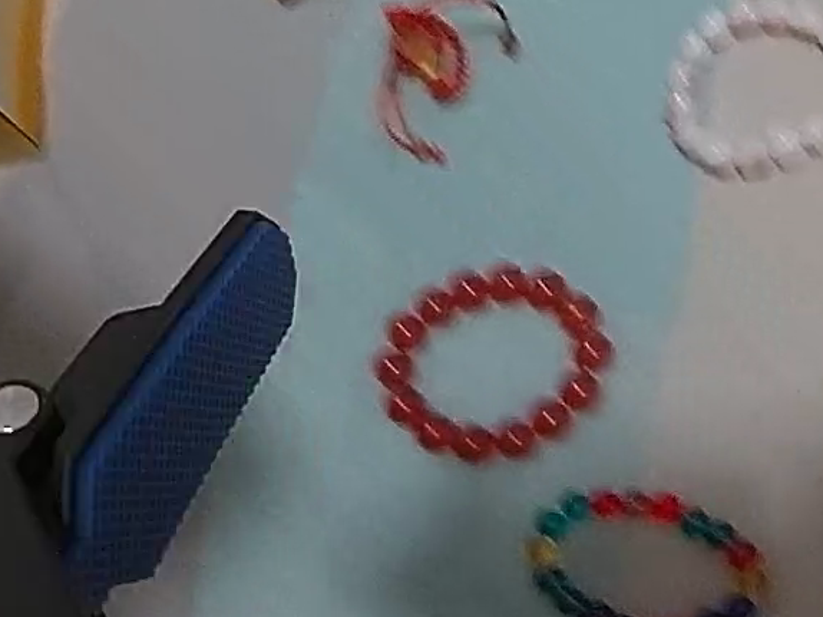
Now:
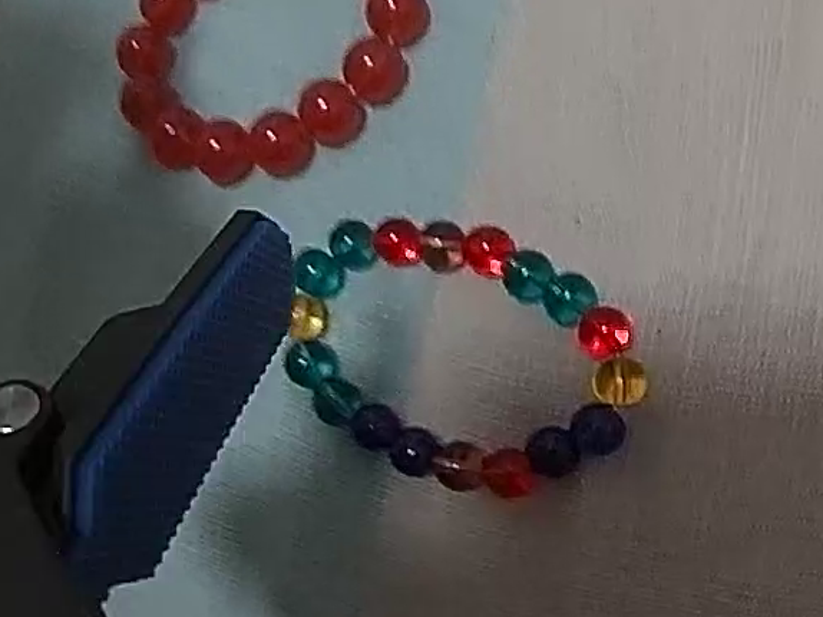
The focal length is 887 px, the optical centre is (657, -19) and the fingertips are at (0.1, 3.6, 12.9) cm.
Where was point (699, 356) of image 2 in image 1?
[810, 571]
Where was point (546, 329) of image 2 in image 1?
[707, 554]
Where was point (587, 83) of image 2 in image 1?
[727, 404]
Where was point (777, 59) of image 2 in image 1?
out of view
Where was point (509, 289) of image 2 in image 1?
[682, 530]
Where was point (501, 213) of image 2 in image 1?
[673, 485]
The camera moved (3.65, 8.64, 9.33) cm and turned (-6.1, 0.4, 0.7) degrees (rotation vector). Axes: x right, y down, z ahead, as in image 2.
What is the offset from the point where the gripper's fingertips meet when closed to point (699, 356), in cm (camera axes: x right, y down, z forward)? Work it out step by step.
Match in image 1: (810, 571)
Lens distortion: too large to triangulate
Depth by eye ~ 15.7 cm
Right of the camera ~ 0.8 cm
Down from the camera ~ 7.1 cm
Offset = (right, down, depth) - fingertips = (0.8, 7.1, 15.7) - (0.1, 3.6, 12.9) = (0.7, 3.5, 2.8) cm
Between the fingers? no
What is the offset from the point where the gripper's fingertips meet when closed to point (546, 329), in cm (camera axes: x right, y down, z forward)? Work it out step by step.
Match in image 1: (707, 554)
Lens distortion: too large to triangulate
Depth by eye ~ 16.0 cm
Right of the camera ~ -2.1 cm
Down from the camera ~ 6.7 cm
Offset = (right, down, depth) - fingertips = (-2.1, 6.7, 16.0) - (0.1, 3.6, 12.9) = (-2.2, 3.1, 3.1) cm
Between the fingers? no
